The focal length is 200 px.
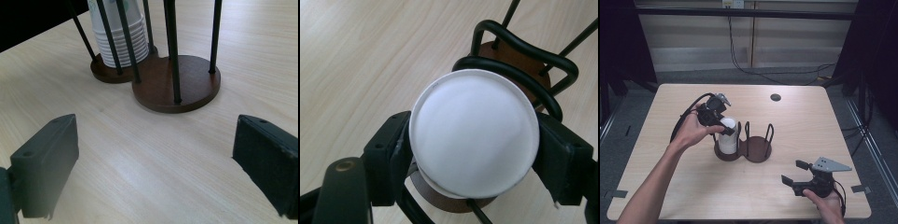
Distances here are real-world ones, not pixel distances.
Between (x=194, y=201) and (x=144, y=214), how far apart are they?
3.8 cm

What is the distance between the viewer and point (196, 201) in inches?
5.98

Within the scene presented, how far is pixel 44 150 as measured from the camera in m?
0.065

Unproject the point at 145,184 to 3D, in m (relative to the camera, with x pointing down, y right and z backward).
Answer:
(0.060, -0.003, -0.168)

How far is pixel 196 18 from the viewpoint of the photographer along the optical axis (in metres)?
0.403

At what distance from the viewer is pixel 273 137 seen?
7.6 centimetres

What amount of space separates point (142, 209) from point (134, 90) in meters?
0.139

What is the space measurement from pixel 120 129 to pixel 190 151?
0.256ft

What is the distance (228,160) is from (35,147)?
0.495ft

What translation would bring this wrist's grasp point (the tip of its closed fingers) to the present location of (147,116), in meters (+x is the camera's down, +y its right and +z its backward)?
(-0.001, -0.004, -0.113)

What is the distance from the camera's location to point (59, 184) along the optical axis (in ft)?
0.251

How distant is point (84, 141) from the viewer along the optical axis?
21.4cm

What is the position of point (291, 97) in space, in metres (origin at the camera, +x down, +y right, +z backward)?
(-0.015, 0.143, -0.212)

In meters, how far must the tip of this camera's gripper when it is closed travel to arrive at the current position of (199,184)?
0.079

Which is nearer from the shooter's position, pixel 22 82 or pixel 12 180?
pixel 12 180

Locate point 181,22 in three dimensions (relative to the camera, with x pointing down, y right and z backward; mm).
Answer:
(-175, 63, -402)

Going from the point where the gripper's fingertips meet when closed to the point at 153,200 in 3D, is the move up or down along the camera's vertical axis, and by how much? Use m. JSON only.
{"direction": "down", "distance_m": 0.062}

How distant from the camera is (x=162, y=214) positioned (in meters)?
0.148

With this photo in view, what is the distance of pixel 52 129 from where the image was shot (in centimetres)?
7.9

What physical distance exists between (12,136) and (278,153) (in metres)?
0.271

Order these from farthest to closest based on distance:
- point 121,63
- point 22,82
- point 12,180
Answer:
1. point 22,82
2. point 121,63
3. point 12,180

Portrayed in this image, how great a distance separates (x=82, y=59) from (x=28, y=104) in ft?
0.409

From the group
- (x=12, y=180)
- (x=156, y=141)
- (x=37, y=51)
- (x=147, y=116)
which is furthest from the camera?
(x=37, y=51)

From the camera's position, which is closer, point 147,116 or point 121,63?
point 147,116

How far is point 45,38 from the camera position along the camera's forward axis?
0.489 metres

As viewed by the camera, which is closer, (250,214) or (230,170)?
(250,214)

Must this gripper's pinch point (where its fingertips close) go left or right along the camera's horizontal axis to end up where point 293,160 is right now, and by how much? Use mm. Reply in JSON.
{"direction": "right", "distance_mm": 43}
